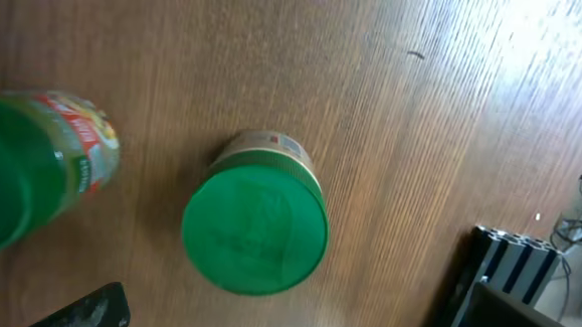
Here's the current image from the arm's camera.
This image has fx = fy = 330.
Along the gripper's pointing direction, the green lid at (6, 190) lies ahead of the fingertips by 46 mm.
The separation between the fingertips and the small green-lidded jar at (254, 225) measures 56 mm.
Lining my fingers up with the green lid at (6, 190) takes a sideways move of 121 mm to the left.
